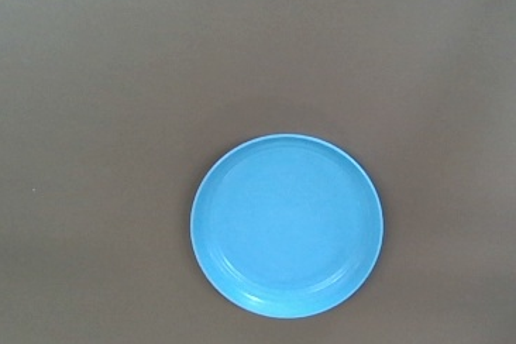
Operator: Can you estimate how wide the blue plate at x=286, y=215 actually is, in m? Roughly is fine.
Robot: roughly 0.20 m
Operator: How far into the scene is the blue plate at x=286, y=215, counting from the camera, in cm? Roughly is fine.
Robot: roughly 58 cm
